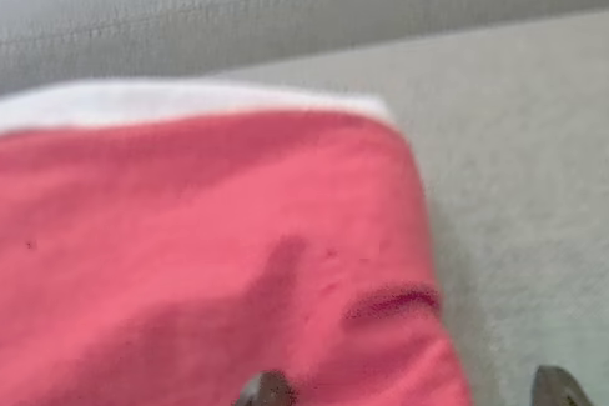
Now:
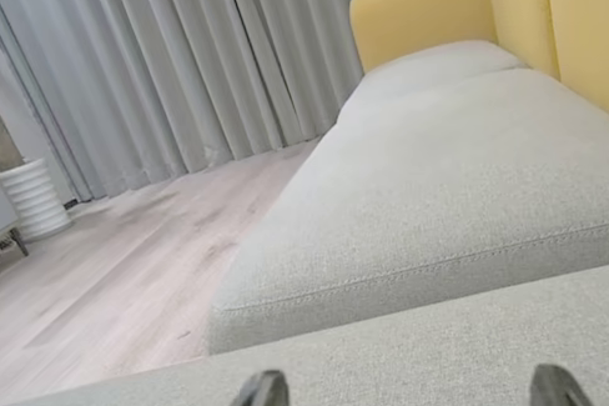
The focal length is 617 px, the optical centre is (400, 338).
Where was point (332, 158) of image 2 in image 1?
out of view
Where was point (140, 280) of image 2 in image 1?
out of view
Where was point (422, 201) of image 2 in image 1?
out of view
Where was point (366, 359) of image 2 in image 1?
hidden
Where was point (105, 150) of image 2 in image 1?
out of view
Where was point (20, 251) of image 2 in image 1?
out of view
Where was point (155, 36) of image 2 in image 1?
out of view
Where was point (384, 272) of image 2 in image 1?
out of view
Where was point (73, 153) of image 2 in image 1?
out of view
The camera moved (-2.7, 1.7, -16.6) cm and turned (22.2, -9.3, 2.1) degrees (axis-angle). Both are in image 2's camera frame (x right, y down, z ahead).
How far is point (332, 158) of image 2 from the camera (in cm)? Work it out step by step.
Same point in image 1: out of view, so can't triangulate
Depth ≈ 104.4 cm
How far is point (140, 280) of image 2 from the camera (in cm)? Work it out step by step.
Same point in image 1: out of view, so can't triangulate
Depth ≈ 201.7 cm
